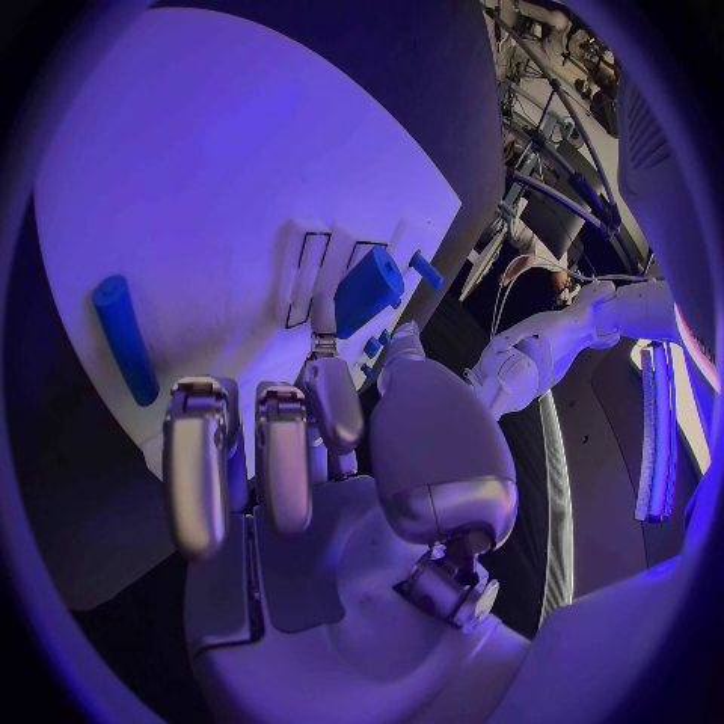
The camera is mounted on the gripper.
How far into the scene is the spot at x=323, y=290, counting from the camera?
13.3cm from the camera.
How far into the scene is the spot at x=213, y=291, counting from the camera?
8.5cm from the camera.
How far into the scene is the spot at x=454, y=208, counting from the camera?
24.7cm from the camera.
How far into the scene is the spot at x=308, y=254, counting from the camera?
10.6cm from the camera.
